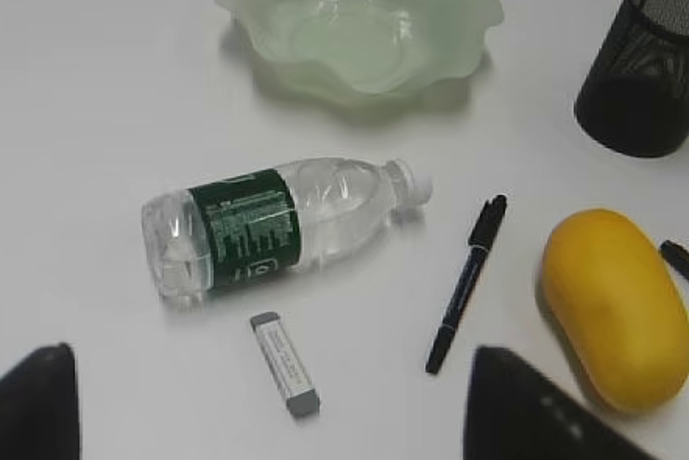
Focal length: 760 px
Input: If the camera turned toward the yellow mango and badly overshot, from which edge of the view would the yellow mango leave, left or right?
Output: left
Input: Looking at this photo's reflection in a mirror, which side of the picture is the yellow mango on, right or left?
Output: left
